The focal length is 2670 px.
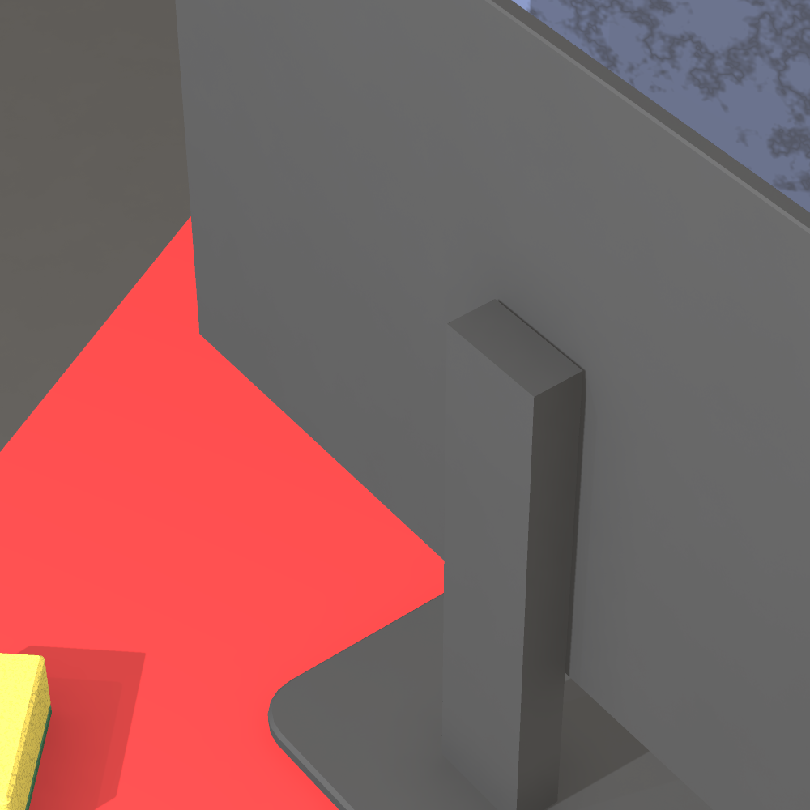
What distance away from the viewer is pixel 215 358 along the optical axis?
147.8cm

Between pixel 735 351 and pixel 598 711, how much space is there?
0.355 m

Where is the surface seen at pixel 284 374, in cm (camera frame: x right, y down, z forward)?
(-5.8, -1.5, 128.4)

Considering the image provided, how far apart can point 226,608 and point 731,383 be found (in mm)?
435

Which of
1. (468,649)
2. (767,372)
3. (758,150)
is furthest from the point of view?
(758,150)

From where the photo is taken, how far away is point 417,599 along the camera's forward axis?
1.345 meters

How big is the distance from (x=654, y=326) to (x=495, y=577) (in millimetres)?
179

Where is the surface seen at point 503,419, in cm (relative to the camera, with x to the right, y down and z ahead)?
(4.0, 0.6, 107.1)

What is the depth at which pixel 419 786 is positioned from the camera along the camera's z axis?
49.00 inches

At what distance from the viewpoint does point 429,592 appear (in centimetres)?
134.9

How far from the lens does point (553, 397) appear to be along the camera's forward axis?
105.2 cm

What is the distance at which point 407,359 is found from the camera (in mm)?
1174

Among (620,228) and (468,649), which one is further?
(468,649)

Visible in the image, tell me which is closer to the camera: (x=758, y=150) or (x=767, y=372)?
(x=767, y=372)

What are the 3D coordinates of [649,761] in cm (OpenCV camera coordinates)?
(11.5, 16.8, 125.5)

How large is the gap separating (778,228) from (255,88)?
13.47 inches

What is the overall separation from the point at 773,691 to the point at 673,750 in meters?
0.097

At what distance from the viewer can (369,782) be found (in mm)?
1246

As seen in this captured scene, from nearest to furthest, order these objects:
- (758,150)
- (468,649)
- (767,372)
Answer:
(767,372) < (468,649) < (758,150)

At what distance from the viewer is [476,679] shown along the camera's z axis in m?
1.194

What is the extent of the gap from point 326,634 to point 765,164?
1.115 ft

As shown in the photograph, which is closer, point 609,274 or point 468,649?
point 609,274

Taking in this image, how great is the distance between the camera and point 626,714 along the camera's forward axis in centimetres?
115.0
